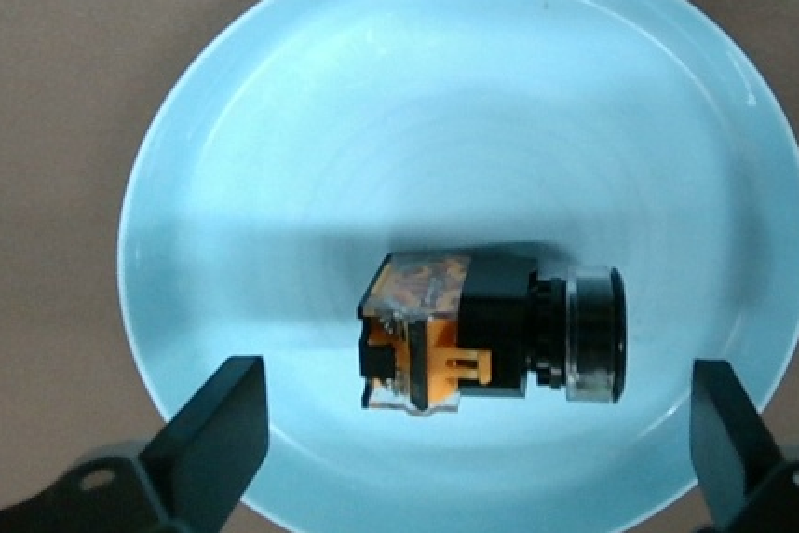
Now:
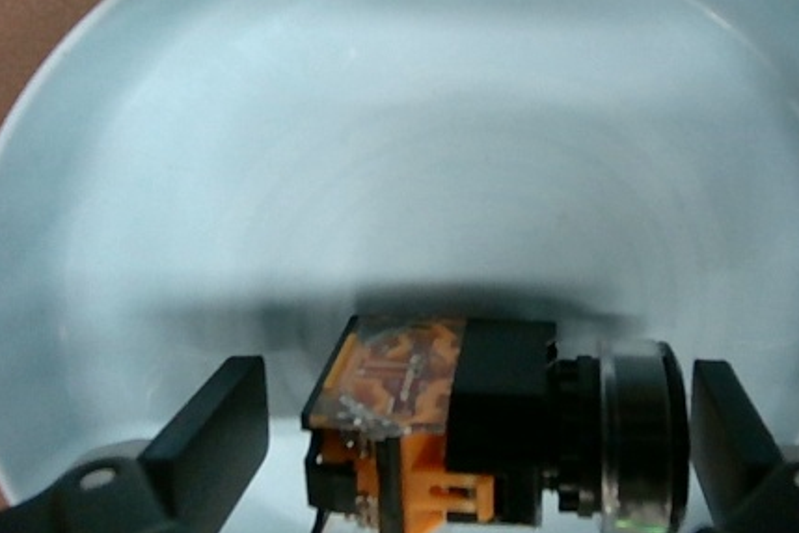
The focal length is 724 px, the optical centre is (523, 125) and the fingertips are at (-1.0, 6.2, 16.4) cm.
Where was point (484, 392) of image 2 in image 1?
[484, 297]
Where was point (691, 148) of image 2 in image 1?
[634, 130]
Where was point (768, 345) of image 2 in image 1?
[696, 279]
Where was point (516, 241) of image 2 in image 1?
[507, 197]
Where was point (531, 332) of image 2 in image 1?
[518, 265]
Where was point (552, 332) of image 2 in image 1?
[533, 264]
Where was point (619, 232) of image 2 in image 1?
[582, 191]
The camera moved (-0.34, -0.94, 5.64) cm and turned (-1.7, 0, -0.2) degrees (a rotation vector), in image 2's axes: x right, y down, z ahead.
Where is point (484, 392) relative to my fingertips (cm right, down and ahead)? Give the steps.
Match in image 1: (484, 297)
Lens distortion: small
Corrected for the turn = (484, 297) rotated by (1.7, 0, 0.2) degrees = (484, 274)
Parallax in y = 274 - 392 = -118 px
Pixels from centre = 274 - 125 = 149 px
Depth = (focal length · move down - pixels from centre · move ahead) / parallax = (724 · (-0.94) - 149 · 5.64) / (-118) = (-680.56 - 840.36) / (-118) = -1520.92 / (-118) = 12.9 cm
Right of the camera = (x - centre x) · depth / focal length = (484 - 523) · 12.9 / 724 = -0.7 cm
Down from the camera = (y - centre y) · depth / focal length = (392 - 125) · 12.9 / 724 = 4.8 cm
From the fingertips = (right, down, depth) - fingertips = (-0.7, 4.8, 12.9) - (-1.0, 6.2, 16.4) = (0.3, -1.4, -3.5) cm
Between the fingers? maybe
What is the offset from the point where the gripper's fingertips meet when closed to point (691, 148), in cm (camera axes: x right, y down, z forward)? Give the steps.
Match in image 1: (634, 130)
Lens distortion: small
Corrected for the turn = (634, 130) rotated by (1.7, 0, 0.2) degrees = (634, 109)
Parallax in x = 634 - 691 = -57 px
Pixels from centre = 634 - 523 = 111 px
Depth = (focal length · move right - pixels from centre · move ahead) / parallax = (724 · (-0.34) - 111 · 5.64) / (-57) = (-246.16 - 626.04) / (-57) = -872.2 / (-57) = 15.3 cm
Right of the camera = (x - centre x) · depth / focal length = (691 - 523) · 15.3 / 724 = 3.6 cm
Down from the camera = (y - centre y) · depth / focal length = (148 - 125) · 15.3 / 724 = 0.5 cm
From the fingertips = (right, down, depth) - fingertips = (3.6, 0.5, 15.3) - (-1.0, 6.2, 16.4) = (4.6, -5.7, -1.1) cm
Between the fingers? no
